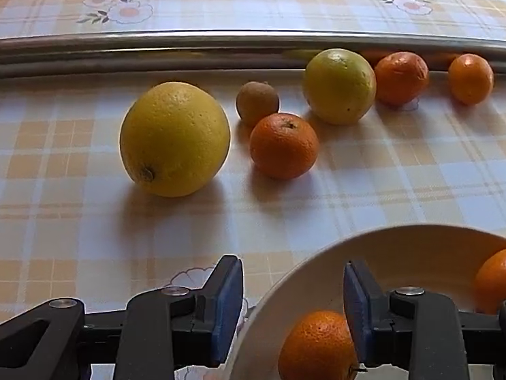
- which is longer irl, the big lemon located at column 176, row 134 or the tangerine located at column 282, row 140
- the big lemon
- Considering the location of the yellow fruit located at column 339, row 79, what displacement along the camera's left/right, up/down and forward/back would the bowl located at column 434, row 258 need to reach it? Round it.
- left by 4cm, up by 9cm and forward by 7cm
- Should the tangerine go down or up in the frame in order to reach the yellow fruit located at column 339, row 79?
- up
